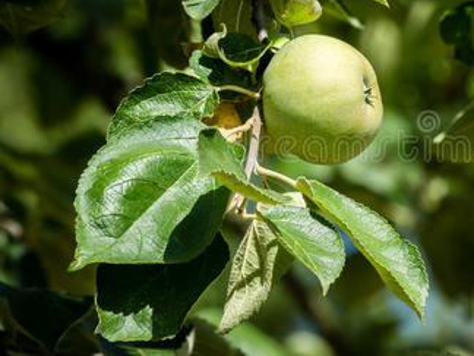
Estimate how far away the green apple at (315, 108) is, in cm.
129.0
